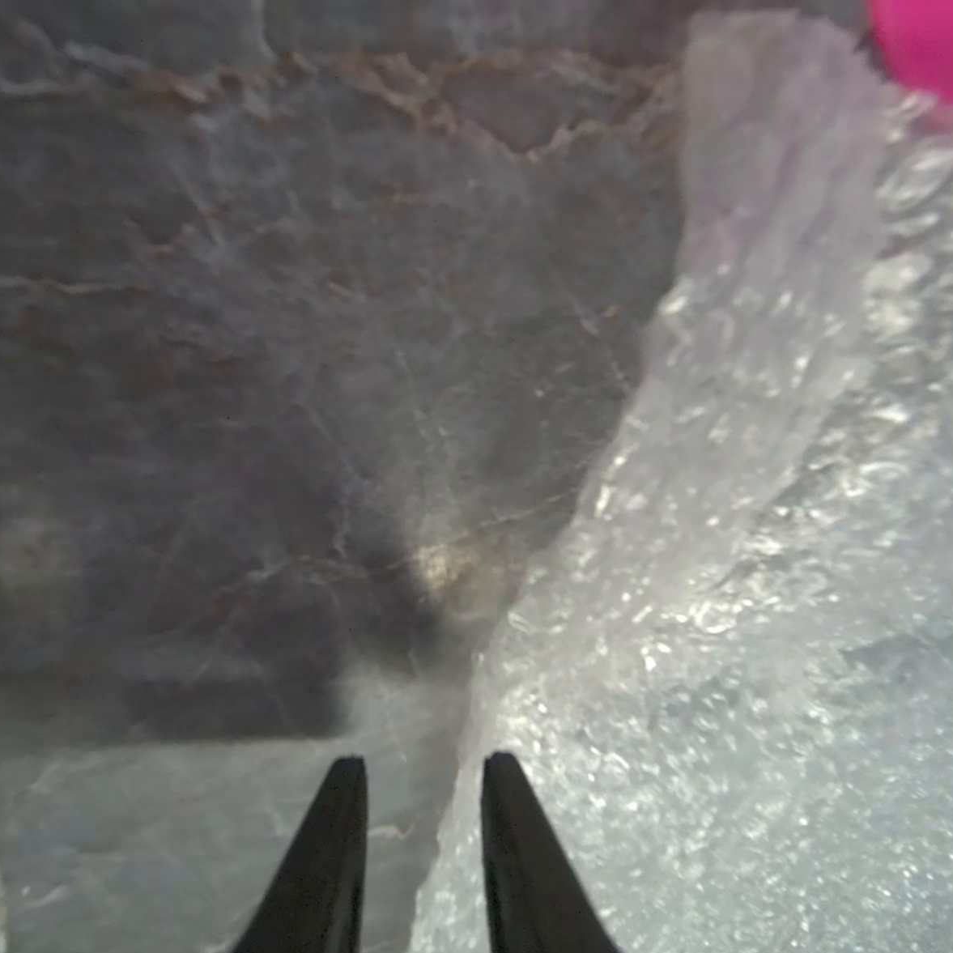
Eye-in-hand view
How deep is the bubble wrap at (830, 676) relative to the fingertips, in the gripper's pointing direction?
around 43 mm
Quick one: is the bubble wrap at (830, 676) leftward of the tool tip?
no
